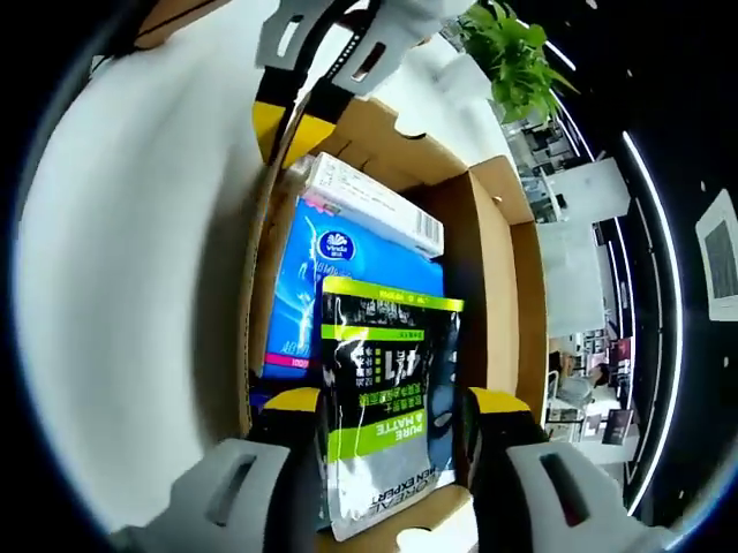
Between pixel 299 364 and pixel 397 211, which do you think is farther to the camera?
pixel 397 211

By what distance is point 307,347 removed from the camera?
0.108m

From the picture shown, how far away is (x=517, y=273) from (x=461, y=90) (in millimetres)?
505

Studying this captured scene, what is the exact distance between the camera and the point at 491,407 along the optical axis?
85mm

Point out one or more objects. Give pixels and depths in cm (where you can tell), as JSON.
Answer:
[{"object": "box", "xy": [490, 277], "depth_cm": 19.1}, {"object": "green plant", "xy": [513, 58]}, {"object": "blue tissue pack", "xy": [306, 288], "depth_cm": 11.4}, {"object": "pouch", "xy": [386, 426], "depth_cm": 12.3}, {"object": "white carton", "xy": [375, 202], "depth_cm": 14.9}]

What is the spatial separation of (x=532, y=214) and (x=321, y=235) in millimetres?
281

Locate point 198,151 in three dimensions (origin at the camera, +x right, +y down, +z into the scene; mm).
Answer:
(-144, -100, 124)

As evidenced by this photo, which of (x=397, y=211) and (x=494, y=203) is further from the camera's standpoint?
(x=494, y=203)

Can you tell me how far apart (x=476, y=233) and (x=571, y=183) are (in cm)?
577.0

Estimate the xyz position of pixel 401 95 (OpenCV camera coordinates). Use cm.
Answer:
(2.7, -32.8, 33.4)

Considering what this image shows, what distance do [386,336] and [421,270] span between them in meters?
0.064

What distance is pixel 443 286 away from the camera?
0.194 meters

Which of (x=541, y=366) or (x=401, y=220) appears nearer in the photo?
(x=401, y=220)

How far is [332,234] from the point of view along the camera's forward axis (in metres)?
0.130

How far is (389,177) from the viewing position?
21.1 cm

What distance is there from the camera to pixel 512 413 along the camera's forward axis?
7.8 centimetres

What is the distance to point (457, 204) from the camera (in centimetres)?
20.0

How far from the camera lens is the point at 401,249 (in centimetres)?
16.8
